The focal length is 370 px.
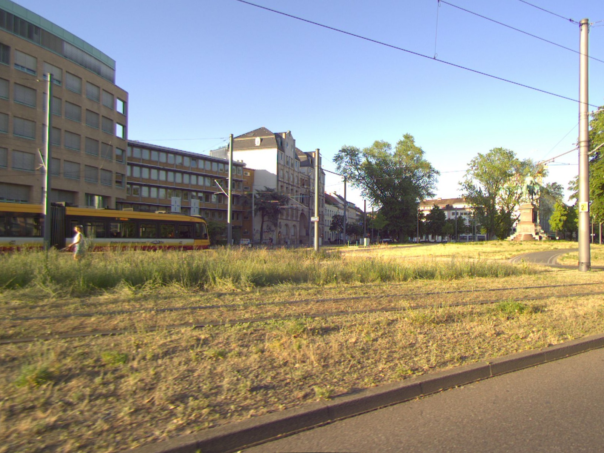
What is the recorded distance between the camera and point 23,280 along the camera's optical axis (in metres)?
8.34

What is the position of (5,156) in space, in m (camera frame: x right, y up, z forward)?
(-31.58, 7.11, 41.25)

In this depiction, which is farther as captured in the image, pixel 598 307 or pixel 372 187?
pixel 372 187

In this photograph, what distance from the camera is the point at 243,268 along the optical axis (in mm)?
11771

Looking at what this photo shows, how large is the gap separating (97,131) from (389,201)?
163 ft

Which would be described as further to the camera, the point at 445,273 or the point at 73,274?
the point at 445,273

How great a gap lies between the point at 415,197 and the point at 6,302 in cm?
7110

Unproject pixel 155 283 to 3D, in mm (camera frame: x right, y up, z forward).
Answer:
(-3453, -1295, 8982)

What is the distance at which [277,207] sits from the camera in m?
76.1

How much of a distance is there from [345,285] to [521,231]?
57616mm

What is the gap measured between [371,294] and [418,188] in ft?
242

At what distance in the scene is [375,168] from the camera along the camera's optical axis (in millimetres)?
74904

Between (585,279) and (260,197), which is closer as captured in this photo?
(585,279)

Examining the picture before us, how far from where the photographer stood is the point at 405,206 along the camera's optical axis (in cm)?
7228

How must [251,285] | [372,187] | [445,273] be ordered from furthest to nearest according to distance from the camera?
[372,187] > [445,273] > [251,285]

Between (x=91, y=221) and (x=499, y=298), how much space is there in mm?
28775

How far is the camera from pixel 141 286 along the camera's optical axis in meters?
8.93

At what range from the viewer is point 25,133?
43.1 metres

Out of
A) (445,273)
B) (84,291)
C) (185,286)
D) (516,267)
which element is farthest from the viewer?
(516,267)

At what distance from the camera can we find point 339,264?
1362cm

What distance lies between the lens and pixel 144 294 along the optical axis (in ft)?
26.5

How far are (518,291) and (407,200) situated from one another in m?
62.0

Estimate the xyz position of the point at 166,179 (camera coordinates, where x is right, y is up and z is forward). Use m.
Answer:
(-23.98, 8.07, 67.43)
